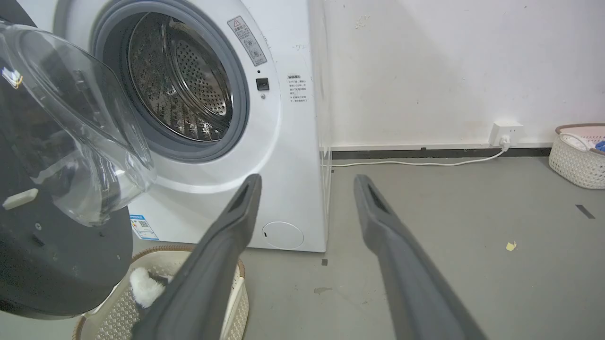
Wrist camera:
> the depth at the spot at (332, 225)? In cm, please.
75.0
> Please tell me the depth of the machine seen at (293, 141) as seen from the camera. In cm, please.
45.5
> From where this photo was taken, how far away is the spot at (505, 94)? In cm, please.
82.8
